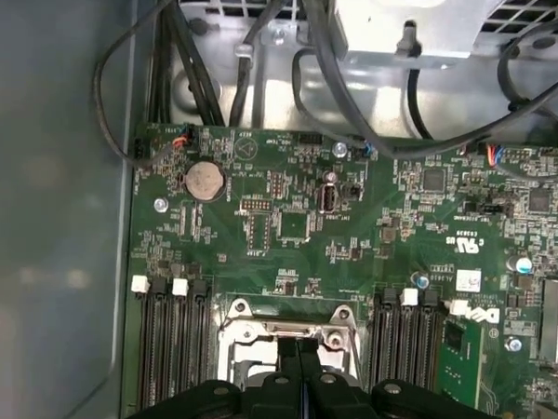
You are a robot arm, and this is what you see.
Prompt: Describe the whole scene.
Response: A green circuit board sits inside a metal computer case, with dark cables running above it. Dark memory slots stand on both sides of a silvery processor socket. A black gripper reaches in from the bottom of the view.

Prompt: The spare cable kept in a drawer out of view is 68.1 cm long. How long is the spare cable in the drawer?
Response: 68.1 cm

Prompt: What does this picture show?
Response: It shows a black gripper over a green computer motherboard inside a metal case.

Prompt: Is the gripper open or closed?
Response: The gripper looks closed, with its fingers together.

Prompt: Pixel (x=324, y=411) vs pixel (x=198, y=361): is the first one farther from the camera? (Y/N)
Response: N

Prompt: Which one's nearer, the board at (x=288, y=218) or pixel (x=105, y=59)?
Response: pixel (x=105, y=59)

